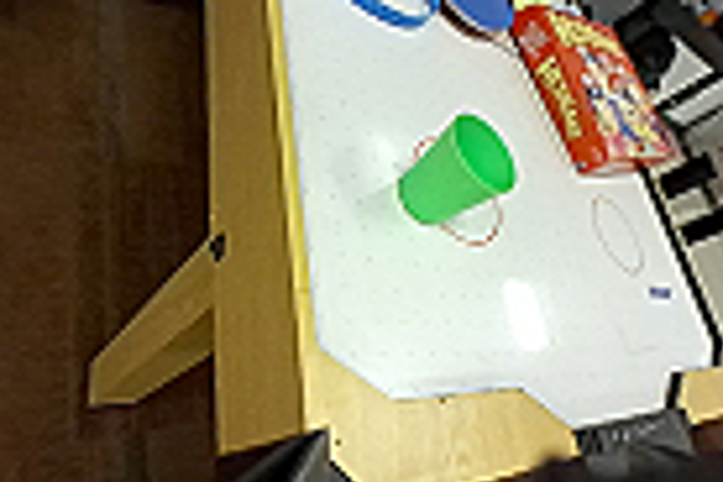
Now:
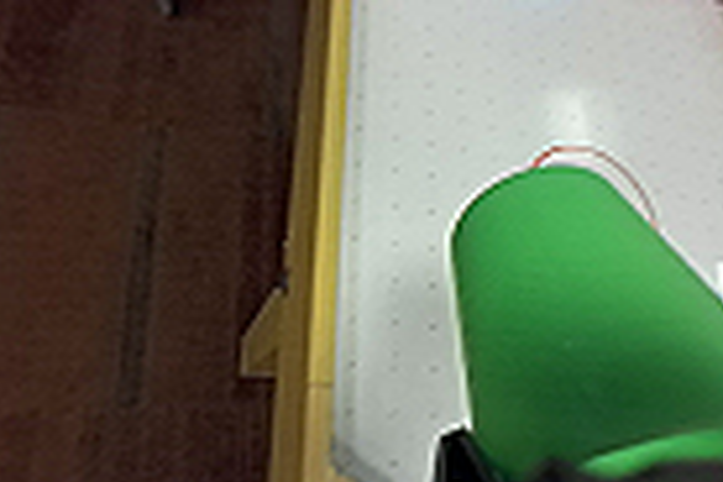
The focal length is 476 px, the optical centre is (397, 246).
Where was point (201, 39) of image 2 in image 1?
[16, 47]
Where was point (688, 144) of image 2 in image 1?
hidden
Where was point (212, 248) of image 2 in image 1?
[42, 272]
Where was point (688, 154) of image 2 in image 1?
hidden
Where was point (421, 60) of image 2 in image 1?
[330, 66]
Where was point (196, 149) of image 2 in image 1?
[16, 164]
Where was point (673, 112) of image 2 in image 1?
[494, 124]
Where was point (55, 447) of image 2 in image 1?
out of view
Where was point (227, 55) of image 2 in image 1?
[50, 66]
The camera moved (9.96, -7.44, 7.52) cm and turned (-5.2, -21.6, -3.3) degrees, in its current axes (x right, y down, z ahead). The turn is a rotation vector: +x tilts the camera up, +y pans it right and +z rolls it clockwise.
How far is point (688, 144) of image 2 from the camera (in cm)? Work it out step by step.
Match in image 1: hidden, so can't triangulate
Depth ≈ 43.9 cm
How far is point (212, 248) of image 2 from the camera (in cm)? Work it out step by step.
Match in image 1: (42, 272)
Lens distortion: small
Without the rotation = (42, 272) rotated by (5.2, 21.6, 3.3) degrees = (269, 215)
Parallax in x = 269 − 212 = 57 px
Pixels from centre = 269 − 397 = -128 px
Depth = (focal length × move right − pixels from centre × move ahead) ÷ parallax = (476 × 9.96 − (-128) × 7.52) ÷ 57 = (4740.96 − (-962.56)) ÷ 57 = 5703.52 ÷ 57 = 100.1 cm
